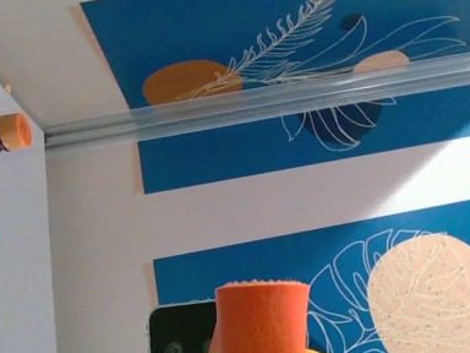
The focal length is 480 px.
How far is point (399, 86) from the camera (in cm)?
86.2
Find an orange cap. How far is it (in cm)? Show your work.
Position in the image: (14, 125)
Edges: (12, 115), (17, 148)
Span in the image = √((17 - 12)² + (148 - 115)²) = 33 px
True span ≈ 2.7 cm
Depth = focal length × true span / span in the image = 480 × 2.7 / 33 = 39.3 cm
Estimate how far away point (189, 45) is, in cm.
68.6
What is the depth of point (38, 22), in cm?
58.1
